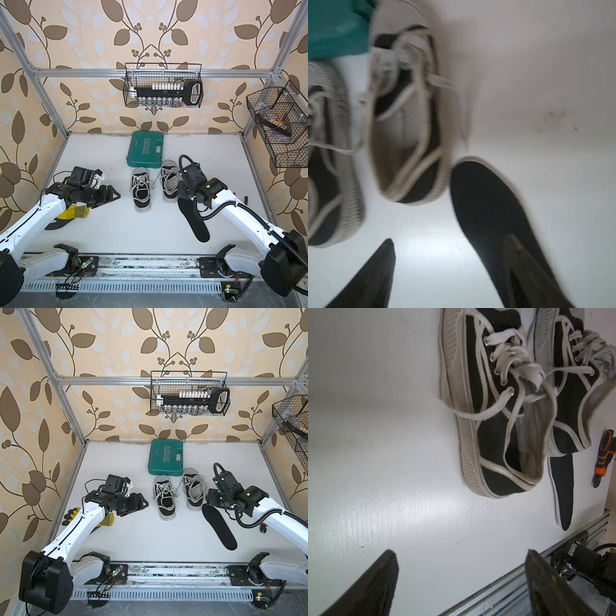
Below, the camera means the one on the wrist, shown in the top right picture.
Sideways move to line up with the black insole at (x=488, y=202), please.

Looks like 2.2 inches right.

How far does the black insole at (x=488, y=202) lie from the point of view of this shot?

8.6 inches, roughly.

